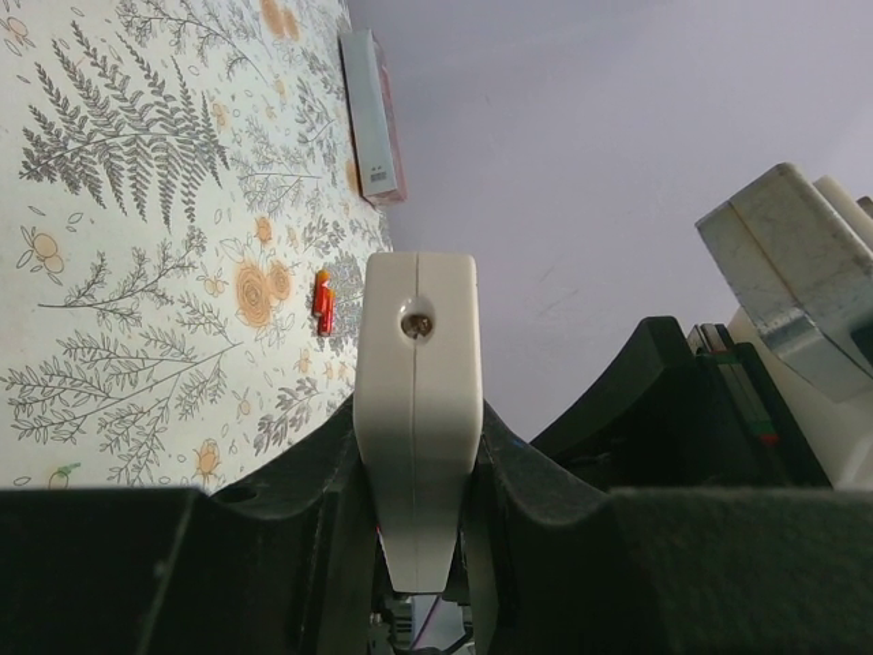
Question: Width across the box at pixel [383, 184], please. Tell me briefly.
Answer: Just about 4.5 centimetres.

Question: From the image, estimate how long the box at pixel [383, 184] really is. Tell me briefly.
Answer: Best guess, 20.0 centimetres.

